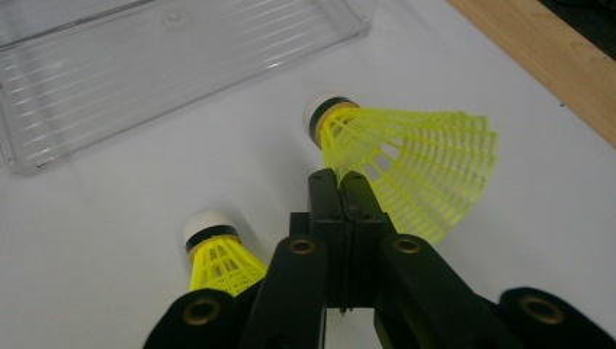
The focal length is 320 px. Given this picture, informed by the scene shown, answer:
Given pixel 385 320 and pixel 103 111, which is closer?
pixel 385 320

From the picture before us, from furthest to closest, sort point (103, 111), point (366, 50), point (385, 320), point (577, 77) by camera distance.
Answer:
point (577, 77), point (366, 50), point (103, 111), point (385, 320)

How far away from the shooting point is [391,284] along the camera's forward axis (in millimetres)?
66

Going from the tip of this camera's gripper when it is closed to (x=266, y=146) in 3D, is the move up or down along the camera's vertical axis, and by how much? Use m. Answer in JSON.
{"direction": "up", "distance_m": 0.024}

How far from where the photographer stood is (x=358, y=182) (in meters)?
0.104

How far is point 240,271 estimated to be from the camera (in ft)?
0.418

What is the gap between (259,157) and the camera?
19.5cm

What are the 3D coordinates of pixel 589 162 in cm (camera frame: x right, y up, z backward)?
(18.4, 0.8, -20.4)

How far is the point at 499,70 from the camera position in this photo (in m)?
0.229

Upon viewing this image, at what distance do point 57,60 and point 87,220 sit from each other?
0.120 metres

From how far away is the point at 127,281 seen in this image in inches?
6.50

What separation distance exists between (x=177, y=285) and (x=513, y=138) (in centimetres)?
22.5

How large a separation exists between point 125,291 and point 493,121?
0.246m

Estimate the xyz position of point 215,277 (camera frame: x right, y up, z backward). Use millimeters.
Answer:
(-38, -42, -131)

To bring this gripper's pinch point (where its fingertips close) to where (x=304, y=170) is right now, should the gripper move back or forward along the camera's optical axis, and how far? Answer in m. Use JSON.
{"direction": "forward", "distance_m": 0.081}

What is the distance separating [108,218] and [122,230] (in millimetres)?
12

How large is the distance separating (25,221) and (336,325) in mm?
179

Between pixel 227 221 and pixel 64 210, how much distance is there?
9.4 centimetres

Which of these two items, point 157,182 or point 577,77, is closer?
point 157,182

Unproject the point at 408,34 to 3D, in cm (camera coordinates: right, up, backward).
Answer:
(7.7, 10.6, -23.8)

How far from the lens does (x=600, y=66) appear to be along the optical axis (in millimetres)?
260

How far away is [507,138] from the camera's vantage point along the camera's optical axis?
208 millimetres

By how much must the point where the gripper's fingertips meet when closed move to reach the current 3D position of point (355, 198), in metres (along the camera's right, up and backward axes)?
(0.005, 0.000, 0.022)

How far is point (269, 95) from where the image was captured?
0.696ft

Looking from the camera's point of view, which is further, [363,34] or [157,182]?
[363,34]

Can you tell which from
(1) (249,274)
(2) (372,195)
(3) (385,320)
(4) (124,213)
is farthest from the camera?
(4) (124,213)

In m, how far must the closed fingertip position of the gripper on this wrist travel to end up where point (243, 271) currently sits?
0.049
